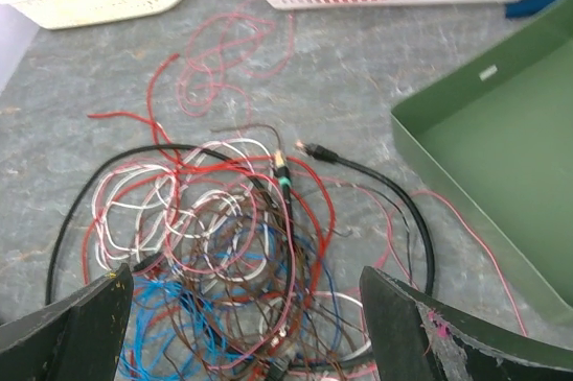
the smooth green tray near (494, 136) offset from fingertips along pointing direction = 8.0 inches.
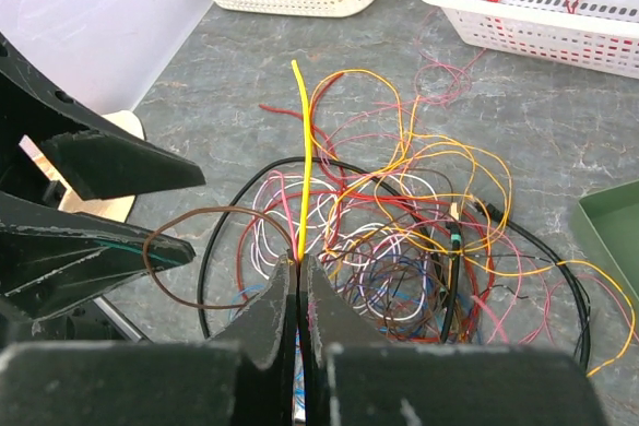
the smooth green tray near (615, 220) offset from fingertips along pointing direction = 6.3 inches.
